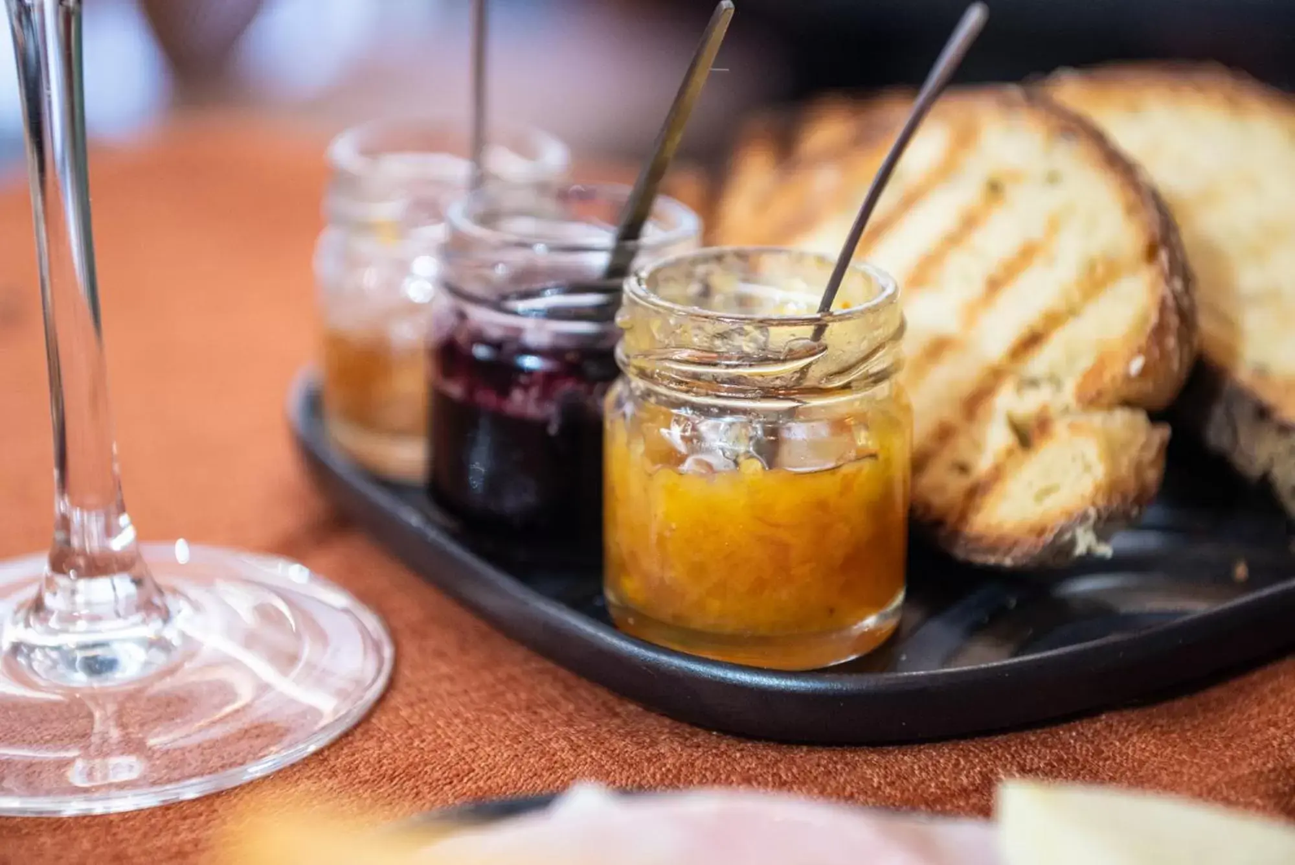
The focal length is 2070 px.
The breadth of the small glass jar of orange marmalade at (759, 461) is about 40 mm.
Relative to the camera, the small glass jar of orange marmalade at (759, 461) sits at a depth of 277 mm.
